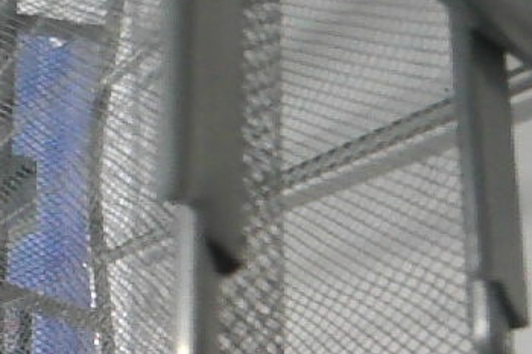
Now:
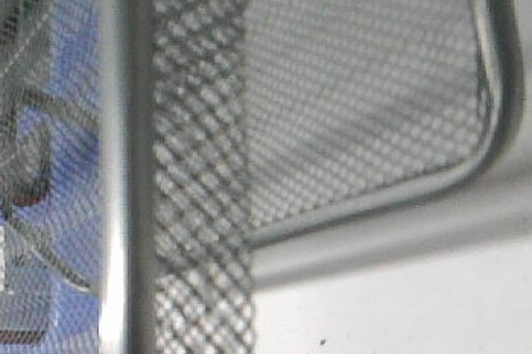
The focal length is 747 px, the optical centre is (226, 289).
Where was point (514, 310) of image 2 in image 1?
out of view
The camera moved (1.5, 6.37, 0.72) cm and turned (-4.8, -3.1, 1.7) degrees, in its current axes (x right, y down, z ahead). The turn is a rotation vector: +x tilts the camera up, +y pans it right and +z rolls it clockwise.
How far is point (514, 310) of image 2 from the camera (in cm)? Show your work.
Match in image 1: out of view, so can't triangulate
Estimated depth ≈ 18.8 cm
